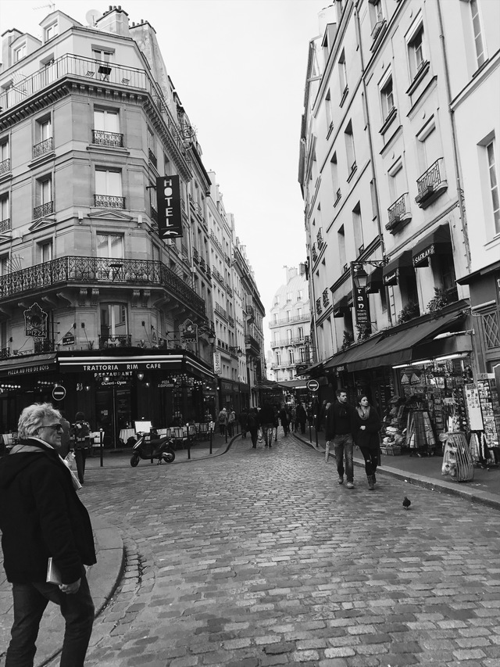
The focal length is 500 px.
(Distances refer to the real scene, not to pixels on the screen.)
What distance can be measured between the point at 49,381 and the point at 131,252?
697 cm

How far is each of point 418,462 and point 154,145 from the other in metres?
21.6

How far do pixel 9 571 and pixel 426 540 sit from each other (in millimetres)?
4438

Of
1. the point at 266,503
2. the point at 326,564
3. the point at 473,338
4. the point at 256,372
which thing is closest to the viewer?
the point at 326,564

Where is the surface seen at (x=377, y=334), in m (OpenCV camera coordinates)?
(4.41, 0.03, 17.38)

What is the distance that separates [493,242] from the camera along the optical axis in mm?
10297

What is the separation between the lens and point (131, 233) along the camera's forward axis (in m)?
23.3

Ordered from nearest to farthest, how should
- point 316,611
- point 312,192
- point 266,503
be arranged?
point 316,611 < point 266,503 < point 312,192

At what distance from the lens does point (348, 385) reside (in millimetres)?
22844

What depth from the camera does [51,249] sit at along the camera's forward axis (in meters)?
23.2

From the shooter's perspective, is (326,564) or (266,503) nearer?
(326,564)

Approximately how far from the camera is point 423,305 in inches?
542

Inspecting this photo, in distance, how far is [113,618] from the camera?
13.1 ft

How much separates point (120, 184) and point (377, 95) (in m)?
12.5

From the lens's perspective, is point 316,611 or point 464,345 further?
point 464,345

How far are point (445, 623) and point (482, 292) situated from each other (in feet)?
27.2

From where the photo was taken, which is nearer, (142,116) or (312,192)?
(142,116)

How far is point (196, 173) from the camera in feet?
118

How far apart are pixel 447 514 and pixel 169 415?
1842cm

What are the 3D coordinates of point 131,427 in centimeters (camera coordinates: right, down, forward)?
(-524, 415, 2231)

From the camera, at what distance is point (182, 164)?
3064 cm

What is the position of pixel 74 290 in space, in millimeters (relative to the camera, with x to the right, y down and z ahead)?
(-7626, -1868, 21906)

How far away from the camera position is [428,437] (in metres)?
12.1
